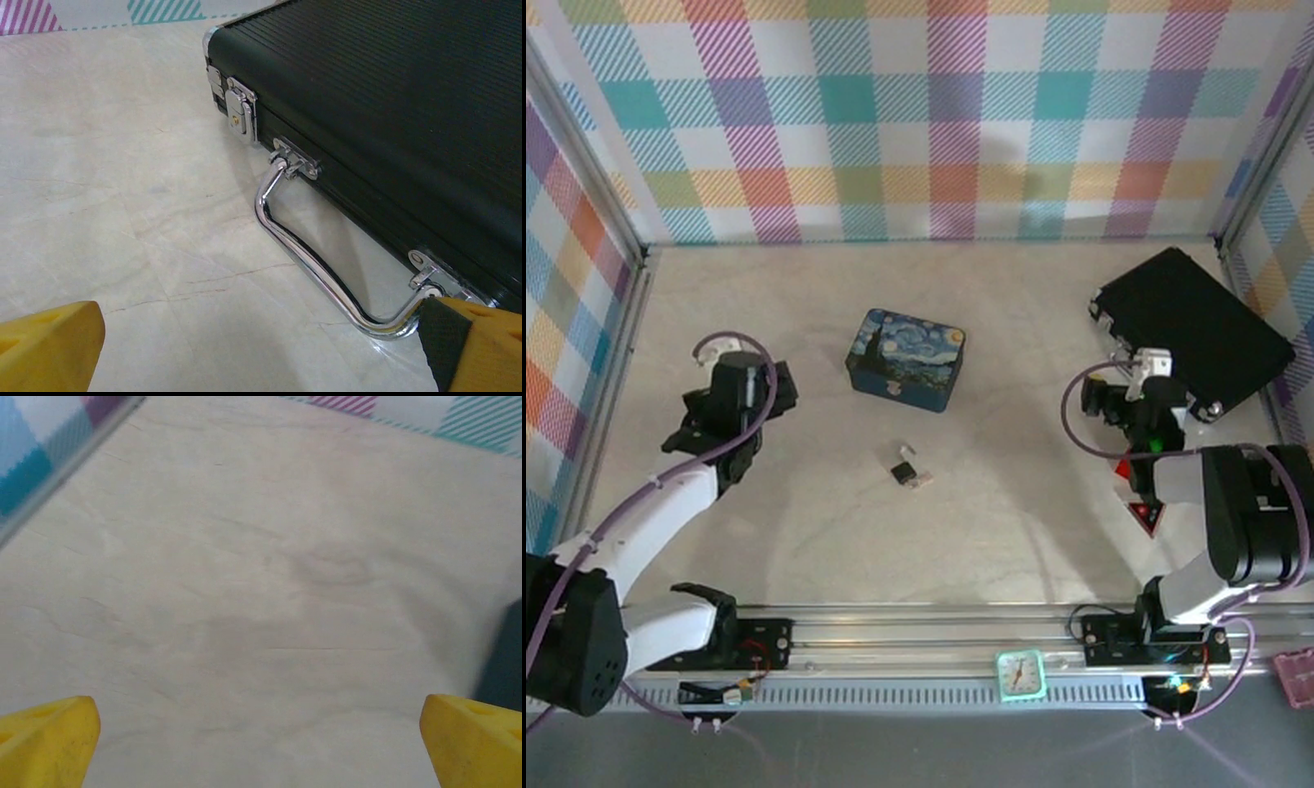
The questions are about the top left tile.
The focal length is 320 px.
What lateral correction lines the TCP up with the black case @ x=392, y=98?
6.1 centimeters to the right
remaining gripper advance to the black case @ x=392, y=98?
8.6 centimeters
